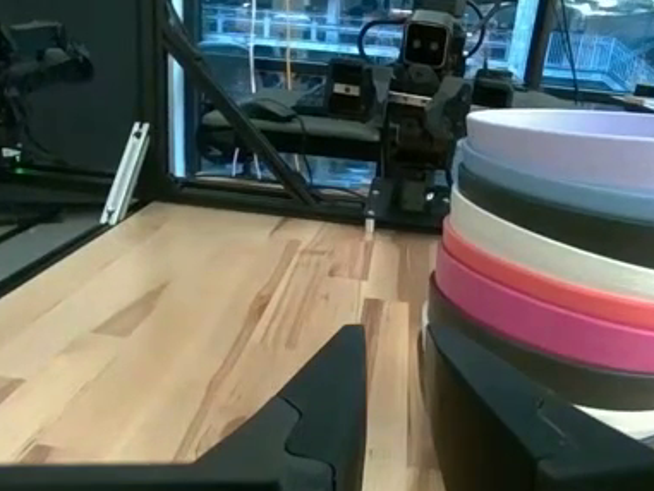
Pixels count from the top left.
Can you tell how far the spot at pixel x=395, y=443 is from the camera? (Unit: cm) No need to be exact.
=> The camera is 35 centimeters from the spot at pixel x=395, y=443.
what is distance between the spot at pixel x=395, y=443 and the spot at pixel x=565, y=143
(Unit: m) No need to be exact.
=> Straight line: 0.22 meters.
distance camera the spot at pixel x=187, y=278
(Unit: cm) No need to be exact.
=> 57 centimeters or so.
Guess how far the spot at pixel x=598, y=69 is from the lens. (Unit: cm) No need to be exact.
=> Looks like 365 centimeters.
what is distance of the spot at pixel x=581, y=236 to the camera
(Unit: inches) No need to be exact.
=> I'd estimate 9 inches.
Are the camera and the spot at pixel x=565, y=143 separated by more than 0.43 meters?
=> no
